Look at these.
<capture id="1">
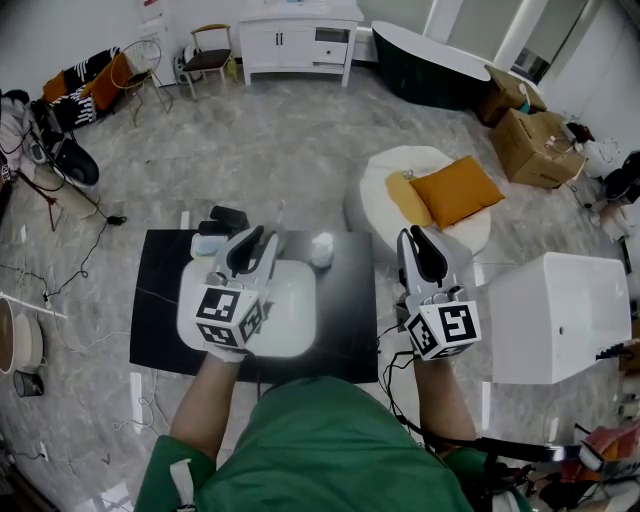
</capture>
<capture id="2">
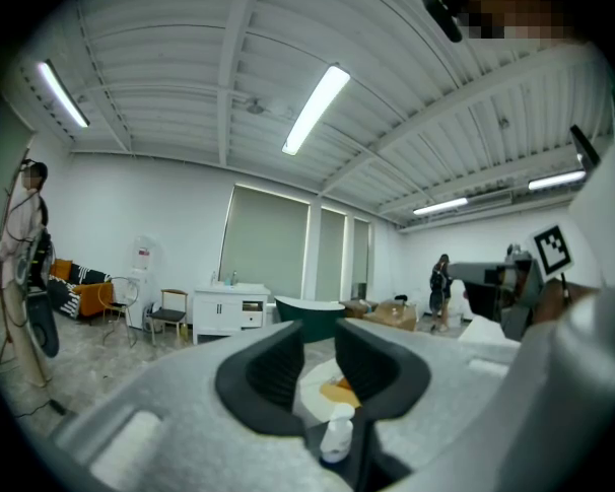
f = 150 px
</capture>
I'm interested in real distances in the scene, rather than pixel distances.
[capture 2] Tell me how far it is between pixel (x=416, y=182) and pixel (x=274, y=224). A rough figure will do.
About 2.8 metres.
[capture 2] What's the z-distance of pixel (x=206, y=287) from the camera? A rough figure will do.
That's 1.8 metres.
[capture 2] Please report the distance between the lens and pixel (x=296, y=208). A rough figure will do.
I'd say 3.0 metres.
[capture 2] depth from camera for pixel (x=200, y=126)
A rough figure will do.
About 1.5 metres.
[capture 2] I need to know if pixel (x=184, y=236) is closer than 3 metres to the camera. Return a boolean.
true
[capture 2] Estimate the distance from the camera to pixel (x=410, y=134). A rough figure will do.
Maybe 1.3 metres.
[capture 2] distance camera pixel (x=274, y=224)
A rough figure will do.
Roughly 2.8 metres.
